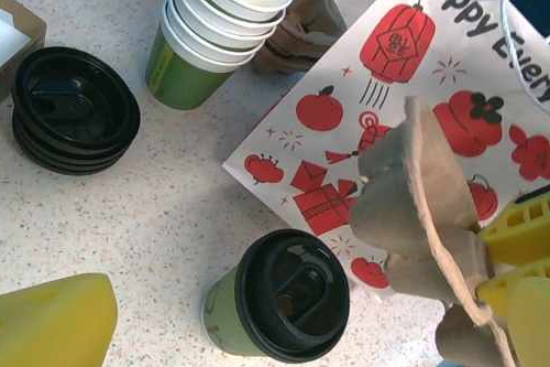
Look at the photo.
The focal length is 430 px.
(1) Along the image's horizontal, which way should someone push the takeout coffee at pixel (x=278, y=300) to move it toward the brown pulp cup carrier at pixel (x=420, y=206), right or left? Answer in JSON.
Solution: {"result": "right"}
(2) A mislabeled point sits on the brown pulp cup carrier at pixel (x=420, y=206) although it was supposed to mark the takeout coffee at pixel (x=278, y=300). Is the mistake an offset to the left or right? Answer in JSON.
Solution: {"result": "right"}
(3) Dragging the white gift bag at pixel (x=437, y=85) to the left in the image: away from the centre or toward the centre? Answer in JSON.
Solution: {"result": "toward the centre"}
